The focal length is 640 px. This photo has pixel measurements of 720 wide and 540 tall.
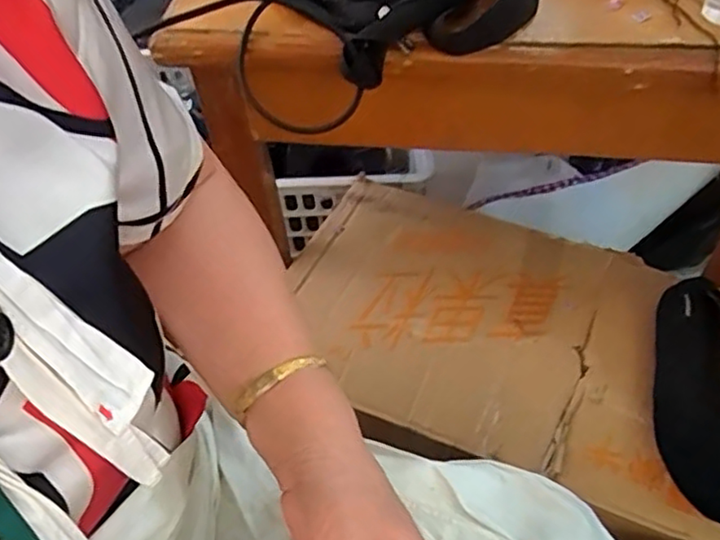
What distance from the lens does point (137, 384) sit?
9.91 inches

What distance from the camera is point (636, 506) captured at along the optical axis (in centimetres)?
56.7

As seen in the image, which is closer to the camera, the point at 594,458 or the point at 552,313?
the point at 594,458

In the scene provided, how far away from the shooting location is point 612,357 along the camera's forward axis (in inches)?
25.20

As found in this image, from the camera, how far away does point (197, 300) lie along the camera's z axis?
35.0 centimetres

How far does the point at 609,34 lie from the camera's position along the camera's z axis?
533 mm

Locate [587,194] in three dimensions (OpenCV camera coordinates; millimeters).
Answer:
(370, -119, 1031)

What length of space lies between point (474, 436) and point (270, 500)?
26.9cm

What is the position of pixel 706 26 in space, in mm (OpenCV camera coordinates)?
(275, -191, 514)

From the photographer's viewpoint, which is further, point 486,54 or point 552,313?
point 552,313

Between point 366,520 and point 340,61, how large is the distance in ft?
1.21

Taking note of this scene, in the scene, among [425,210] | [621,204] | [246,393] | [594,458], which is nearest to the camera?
[246,393]

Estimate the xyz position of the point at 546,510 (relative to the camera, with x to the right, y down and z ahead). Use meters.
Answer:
(0.133, 0.172, 0.432)

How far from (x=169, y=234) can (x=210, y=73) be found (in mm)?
275

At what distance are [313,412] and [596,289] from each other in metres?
0.47

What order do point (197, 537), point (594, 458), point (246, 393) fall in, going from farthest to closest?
point (594, 458), point (197, 537), point (246, 393)

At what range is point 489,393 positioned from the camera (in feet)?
2.11

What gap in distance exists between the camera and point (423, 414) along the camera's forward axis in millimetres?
644

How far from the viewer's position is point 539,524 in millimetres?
417

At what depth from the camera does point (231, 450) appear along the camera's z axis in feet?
1.48

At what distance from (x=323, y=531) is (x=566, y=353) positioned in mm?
424

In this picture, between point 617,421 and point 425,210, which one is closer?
point 617,421

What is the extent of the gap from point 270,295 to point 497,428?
357 mm
